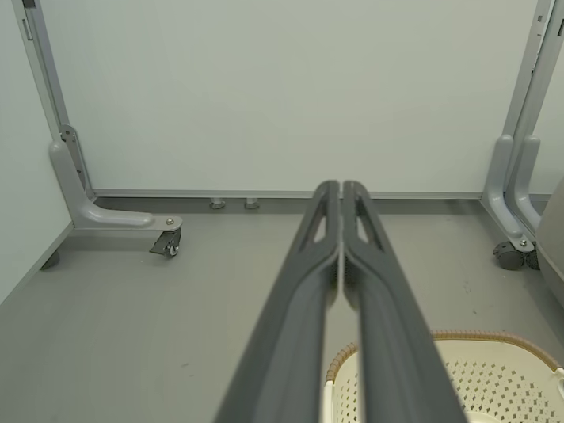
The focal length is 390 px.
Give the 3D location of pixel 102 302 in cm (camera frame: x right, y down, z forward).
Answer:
(-33.0, 16.6, 77.7)

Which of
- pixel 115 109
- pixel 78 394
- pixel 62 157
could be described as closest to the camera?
pixel 78 394

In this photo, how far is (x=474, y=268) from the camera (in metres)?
0.805

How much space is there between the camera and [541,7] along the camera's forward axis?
67.4 centimetres

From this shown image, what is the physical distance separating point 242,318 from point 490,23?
743 millimetres

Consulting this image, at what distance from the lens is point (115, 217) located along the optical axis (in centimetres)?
83.2

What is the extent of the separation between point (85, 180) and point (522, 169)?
101.1cm

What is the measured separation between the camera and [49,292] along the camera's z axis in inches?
31.51

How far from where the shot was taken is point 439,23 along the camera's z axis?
701 mm

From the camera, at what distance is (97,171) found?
0.914 metres

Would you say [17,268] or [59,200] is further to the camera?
[59,200]

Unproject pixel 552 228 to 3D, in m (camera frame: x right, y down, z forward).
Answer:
(0.485, 0.033, 0.646)

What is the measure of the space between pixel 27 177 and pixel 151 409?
1.403 ft

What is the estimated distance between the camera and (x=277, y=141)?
85.8cm

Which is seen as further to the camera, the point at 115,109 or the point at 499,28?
the point at 115,109

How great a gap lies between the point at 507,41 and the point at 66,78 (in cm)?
89.5

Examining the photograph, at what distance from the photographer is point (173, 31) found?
28.91 inches

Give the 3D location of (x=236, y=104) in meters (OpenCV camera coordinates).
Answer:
(-0.094, -0.226, 0.813)

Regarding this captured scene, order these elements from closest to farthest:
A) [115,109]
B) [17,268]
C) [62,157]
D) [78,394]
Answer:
[78,394] → [17,268] → [62,157] → [115,109]

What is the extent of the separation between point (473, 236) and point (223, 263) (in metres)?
0.580

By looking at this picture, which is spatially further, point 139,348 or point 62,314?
point 62,314

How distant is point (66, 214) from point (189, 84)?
35.3 centimetres

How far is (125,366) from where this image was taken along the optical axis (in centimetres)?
66.7
